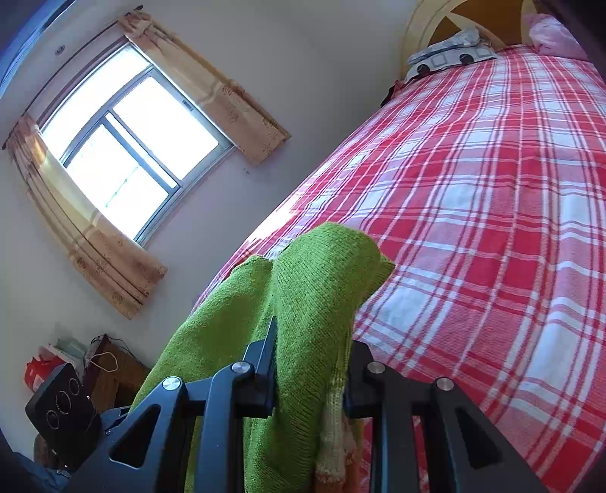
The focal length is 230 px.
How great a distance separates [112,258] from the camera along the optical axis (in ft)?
3.470

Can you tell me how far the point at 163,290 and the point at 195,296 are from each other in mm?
220

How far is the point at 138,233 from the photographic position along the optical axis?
4.018 feet

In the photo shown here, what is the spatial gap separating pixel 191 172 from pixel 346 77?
145.1 centimetres

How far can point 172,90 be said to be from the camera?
1.069 meters

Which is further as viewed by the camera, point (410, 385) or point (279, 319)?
point (279, 319)

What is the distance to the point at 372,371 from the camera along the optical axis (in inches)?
2.91

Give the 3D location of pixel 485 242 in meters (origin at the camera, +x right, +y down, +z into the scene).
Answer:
(0.174, -0.017, 0.175)

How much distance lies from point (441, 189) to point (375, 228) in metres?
0.111

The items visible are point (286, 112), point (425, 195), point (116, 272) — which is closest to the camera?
point (425, 195)

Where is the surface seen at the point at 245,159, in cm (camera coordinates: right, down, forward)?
(-38.5, -64.6, 136.7)

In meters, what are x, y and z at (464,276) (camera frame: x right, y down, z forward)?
(0.144, 0.015, 0.174)

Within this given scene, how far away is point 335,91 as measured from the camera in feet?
4.754

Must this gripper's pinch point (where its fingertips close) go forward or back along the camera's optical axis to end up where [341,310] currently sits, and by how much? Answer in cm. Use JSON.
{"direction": "back", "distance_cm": 3.8}

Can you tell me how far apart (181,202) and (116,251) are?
1.726ft

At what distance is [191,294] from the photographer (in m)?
1.379

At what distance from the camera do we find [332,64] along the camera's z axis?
4.589 feet

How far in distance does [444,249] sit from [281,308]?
187mm

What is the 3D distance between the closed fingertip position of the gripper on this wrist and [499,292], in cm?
15.8

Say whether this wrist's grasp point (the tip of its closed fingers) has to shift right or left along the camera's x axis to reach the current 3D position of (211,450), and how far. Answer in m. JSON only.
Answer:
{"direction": "left", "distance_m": 0.025}

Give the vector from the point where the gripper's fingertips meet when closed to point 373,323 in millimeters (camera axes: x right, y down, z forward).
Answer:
(65, 25, 85)

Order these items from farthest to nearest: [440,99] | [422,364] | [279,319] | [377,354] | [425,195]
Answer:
[440,99] → [425,195] → [377,354] → [422,364] → [279,319]

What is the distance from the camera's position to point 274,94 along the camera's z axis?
1.269 meters

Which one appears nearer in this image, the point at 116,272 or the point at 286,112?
the point at 116,272

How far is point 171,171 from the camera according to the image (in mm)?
1240

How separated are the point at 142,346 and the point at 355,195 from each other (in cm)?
168.4

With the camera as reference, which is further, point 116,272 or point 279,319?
point 116,272
